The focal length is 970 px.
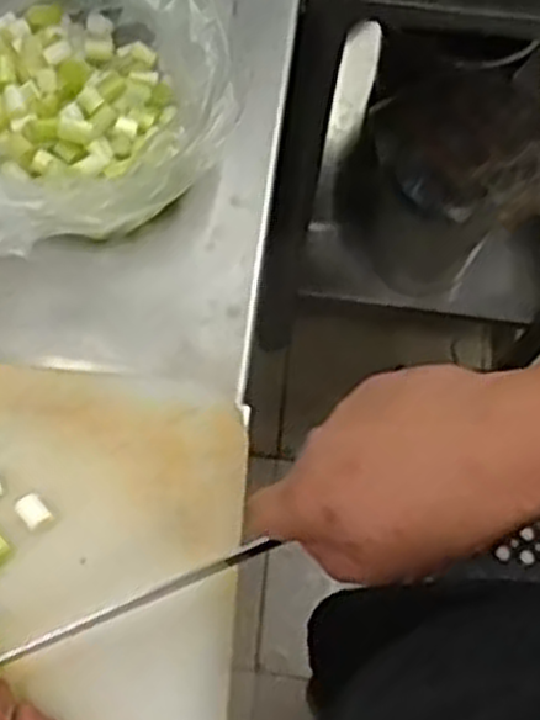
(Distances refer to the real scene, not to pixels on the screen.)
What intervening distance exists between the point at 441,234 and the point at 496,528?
79.4cm

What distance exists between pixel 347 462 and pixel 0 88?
37.2 centimetres

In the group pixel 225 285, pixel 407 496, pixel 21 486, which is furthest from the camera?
pixel 225 285

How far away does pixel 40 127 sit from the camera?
596mm

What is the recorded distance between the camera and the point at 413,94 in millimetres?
1113

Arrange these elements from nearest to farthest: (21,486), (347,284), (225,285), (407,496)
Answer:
1. (407,496)
2. (21,486)
3. (225,285)
4. (347,284)

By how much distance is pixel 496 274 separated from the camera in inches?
51.25

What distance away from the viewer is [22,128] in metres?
0.598

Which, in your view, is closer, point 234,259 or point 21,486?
point 21,486

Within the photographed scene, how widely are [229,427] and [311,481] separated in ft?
0.495

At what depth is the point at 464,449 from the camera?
1.273 feet

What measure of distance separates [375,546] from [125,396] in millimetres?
204

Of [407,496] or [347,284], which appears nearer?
[407,496]

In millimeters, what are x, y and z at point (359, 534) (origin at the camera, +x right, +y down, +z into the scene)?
(36, 71, 402)

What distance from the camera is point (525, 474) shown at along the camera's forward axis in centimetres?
37.8

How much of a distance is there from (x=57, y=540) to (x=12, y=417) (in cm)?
7.5

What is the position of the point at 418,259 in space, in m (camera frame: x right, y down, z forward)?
(0.184, -0.126, 1.211)

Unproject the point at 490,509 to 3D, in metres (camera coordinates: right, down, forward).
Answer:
(0.084, 0.057, 0.381)

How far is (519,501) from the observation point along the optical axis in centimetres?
37.9

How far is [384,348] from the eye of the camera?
59.44 inches

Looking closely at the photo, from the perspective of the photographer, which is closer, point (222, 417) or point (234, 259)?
point (222, 417)

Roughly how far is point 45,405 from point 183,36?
24.3 cm

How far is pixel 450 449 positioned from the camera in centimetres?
38.9
